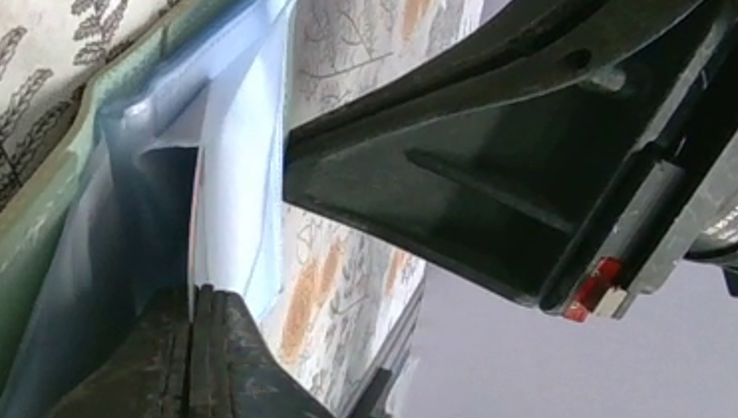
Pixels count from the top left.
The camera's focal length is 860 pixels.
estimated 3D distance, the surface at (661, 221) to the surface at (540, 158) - 4 cm
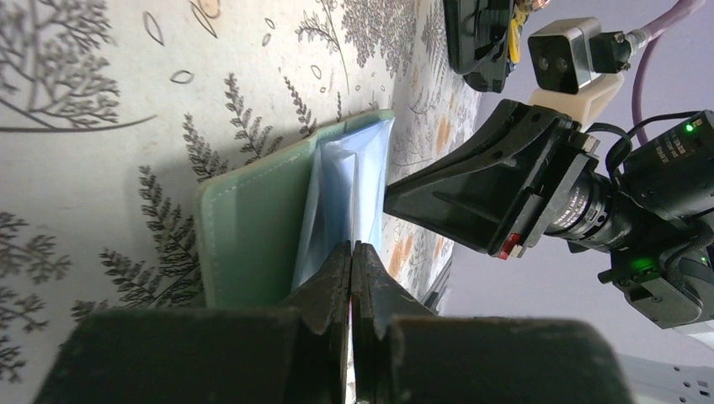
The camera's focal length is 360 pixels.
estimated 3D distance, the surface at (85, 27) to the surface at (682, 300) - 36 cm
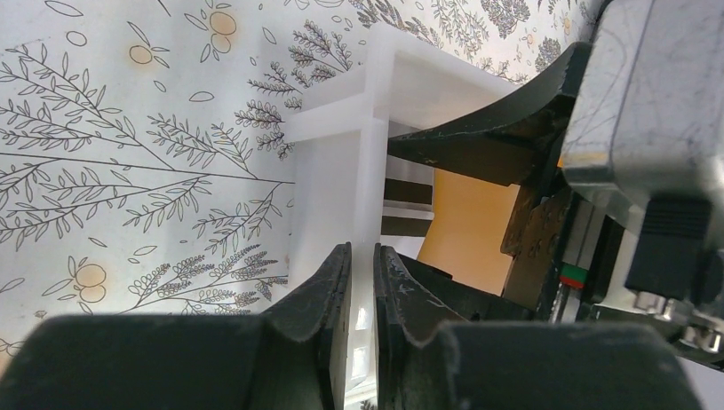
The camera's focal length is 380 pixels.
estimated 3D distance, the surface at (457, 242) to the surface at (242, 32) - 18 cm
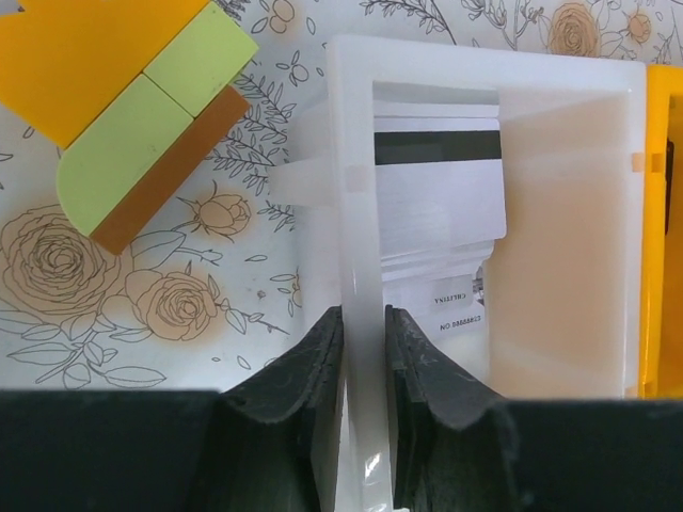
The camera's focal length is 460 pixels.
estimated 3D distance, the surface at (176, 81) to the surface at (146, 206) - 4 cm
